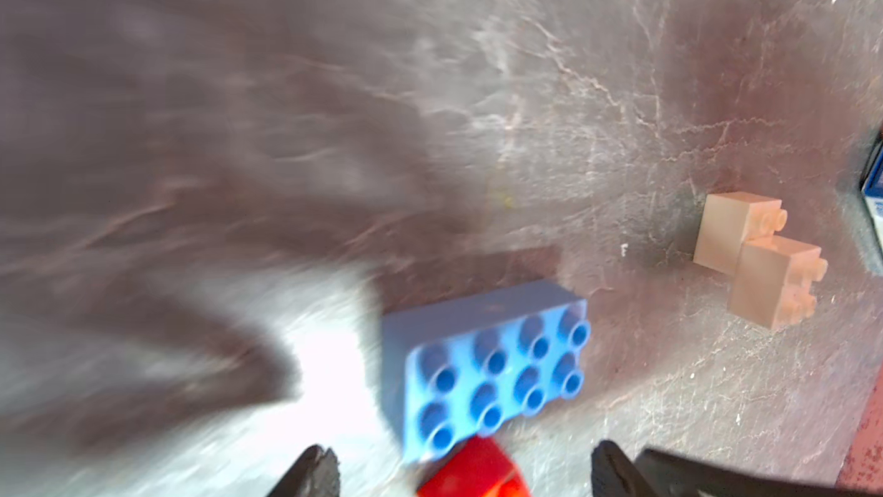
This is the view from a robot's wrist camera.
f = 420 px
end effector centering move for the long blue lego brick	Right by 0.005 meters, then up by 0.009 meters.
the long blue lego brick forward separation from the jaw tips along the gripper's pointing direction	0.023 meters.
